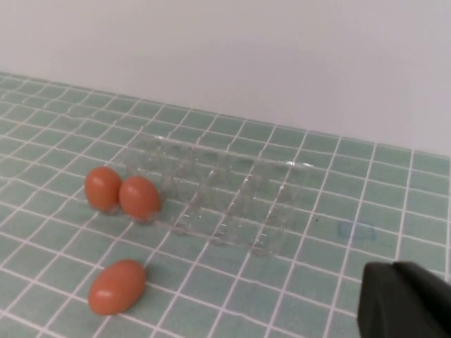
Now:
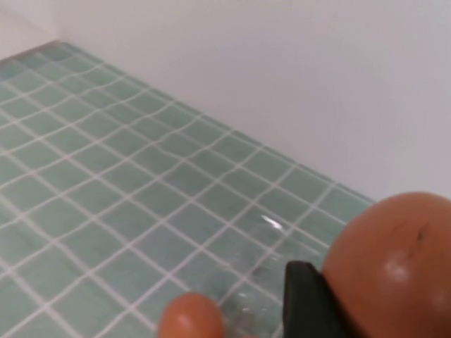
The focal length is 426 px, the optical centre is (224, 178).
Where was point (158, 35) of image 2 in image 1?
[44, 41]
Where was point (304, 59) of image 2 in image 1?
[141, 31]
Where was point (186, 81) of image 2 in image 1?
[75, 68]
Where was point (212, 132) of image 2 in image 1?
[103, 98]
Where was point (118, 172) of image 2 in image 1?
[42, 137]
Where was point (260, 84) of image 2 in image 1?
[122, 55]
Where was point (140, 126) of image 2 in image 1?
[50, 107]
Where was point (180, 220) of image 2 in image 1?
[91, 153]
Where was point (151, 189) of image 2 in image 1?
[67, 141]
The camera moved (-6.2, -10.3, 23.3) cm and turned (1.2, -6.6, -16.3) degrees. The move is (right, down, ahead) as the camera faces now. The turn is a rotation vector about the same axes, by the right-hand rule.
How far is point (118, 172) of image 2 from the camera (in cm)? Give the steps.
In image 1: (42, 137)
Lens distortion: small
Without the rotation = (42, 137) rotated by (-1.2, 6.6, 16.3) degrees = (114, 107)
Parallax in y = 107 - 172 = -65 px
Pixels from centre = 107 - 178 = -71 px
Depth = (focal length * move down - pixels from centre * move ahead) / parallax = (426 * (-10.3) - (-71) * 23.3) / (-65) = (-4387.8 - (-1654.3)) / (-65) = -2733.5 / (-65) = 42.1 cm
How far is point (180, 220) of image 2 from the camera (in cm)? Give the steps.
In image 1: (91, 153)
Lens distortion: small
Without the rotation = (91, 153) rotated by (-1.2, 6.6, 16.3) degrees = (153, 134)
Parallax in y = 134 - 220 = -86 px
Pixels from centre = 134 - 178 = -44 px
Depth = (focal length * move down - pixels from centre * move ahead) / parallax = (426 * (-10.3) - (-44) * 23.3) / (-86) = (-4387.8 - (-1025.2)) / (-86) = -3362.6 / (-86) = 39.1 cm
